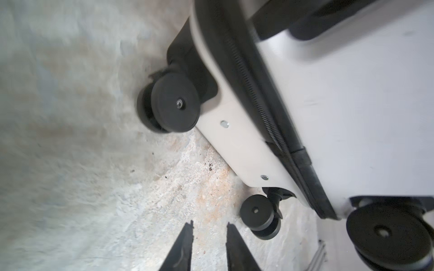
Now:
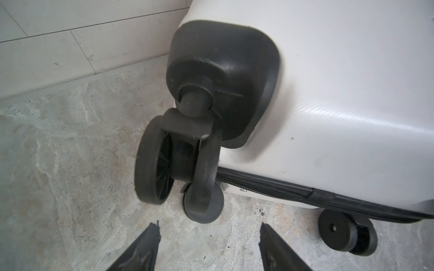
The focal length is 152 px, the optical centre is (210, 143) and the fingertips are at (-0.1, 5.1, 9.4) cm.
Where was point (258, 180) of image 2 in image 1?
[275, 105]
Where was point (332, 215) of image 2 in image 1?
[260, 200]
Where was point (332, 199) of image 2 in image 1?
[306, 166]
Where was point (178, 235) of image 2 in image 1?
[111, 122]
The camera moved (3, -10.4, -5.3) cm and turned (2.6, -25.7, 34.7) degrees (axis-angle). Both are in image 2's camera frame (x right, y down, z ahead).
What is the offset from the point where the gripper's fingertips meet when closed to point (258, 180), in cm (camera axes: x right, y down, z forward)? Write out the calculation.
Match in image 1: (275, 105)
Lens distortion: small
Corrected for the turn = (275, 105) rotated by (-2.6, 25.7, -34.7) degrees = (327, 39)
Parallax in y = 39 - 180 = -141 px
Pixels from centre = 39 - 143 = -104 px
Depth = (focal length × move down - pixels from centre × move ahead) / parallax = (152 × (-10.4) - (-104) × (-5.3)) / (-141) = (-1580.8 - 551.2) / (-141) = -2132 / (-141) = 15.1 cm
Right of the camera ≈ 4.8 cm
Down from the camera ≈ 3.5 cm
Offset = (right, down, depth) - fingertips = (4.8, 3.5, 15.1) - (-0.1, 5.1, 9.4) = (4.9, -1.6, 5.7) cm
Between the fingers? no
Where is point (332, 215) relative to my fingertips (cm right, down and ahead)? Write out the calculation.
Match in image 1: (260, 200)
Lens distortion: small
Corrected for the turn = (260, 200) rotated by (-2.6, 25.7, -34.7) degrees = (395, 151)
Parallax in y = 151 - 215 = -64 px
Pixels from centre = 151 - 143 = 8 px
Depth = (focal length × move down - pixels from centre × move ahead) / parallax = (152 × (-10.4) - 8 × (-5.3)) / (-64) = (-1580.8 - (-42.4)) / (-64) = -1538.4 / (-64) = 24.0 cm
Right of the camera ≈ 19.4 cm
Down from the camera ≈ 10.7 cm
Offset = (right, down, depth) - fingertips = (19.4, 10.7, 24.0) - (-0.1, 5.1, 9.4) = (19.5, 5.6, 14.6) cm
Between the fingers? no
